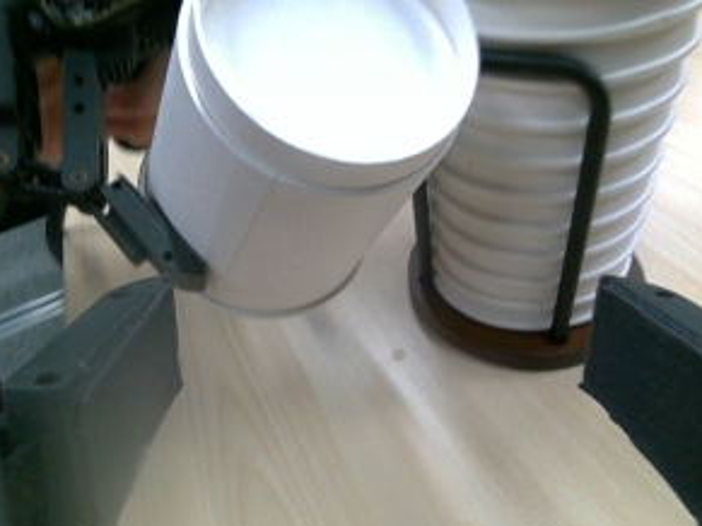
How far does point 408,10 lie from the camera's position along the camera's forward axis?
0.390 feet

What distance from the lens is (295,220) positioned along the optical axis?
124 mm

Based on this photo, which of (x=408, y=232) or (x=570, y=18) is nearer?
(x=570, y=18)

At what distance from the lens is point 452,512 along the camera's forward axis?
185 mm

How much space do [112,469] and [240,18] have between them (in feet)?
0.292

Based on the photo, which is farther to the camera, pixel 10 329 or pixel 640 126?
pixel 10 329

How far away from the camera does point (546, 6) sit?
143 mm

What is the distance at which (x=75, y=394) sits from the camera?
0.198 feet

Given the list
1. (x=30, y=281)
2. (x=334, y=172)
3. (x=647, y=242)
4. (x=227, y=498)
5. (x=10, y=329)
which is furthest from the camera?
(x=30, y=281)

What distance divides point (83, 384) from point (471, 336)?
0.185 meters

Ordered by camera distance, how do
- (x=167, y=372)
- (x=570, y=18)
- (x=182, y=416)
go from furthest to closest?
(x=182, y=416) → (x=570, y=18) → (x=167, y=372)

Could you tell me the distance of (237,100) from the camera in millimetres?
103

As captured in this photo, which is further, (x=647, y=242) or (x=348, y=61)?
(x=647, y=242)

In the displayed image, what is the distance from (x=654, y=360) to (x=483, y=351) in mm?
156

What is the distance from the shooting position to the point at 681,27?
0.494 feet

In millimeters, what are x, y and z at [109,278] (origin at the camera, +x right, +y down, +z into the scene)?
(-143, 9, 304)

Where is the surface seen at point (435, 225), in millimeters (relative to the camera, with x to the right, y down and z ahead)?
(36, -16, 225)

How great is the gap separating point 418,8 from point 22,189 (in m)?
0.122

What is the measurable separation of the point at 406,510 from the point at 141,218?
0.136 m

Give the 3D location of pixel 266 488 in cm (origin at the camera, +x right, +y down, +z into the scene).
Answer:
(-3.3, 8.8, 20.0)

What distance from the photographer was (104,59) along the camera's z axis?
0.165 m

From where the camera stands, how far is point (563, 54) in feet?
0.490

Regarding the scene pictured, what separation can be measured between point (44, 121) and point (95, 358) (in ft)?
0.469
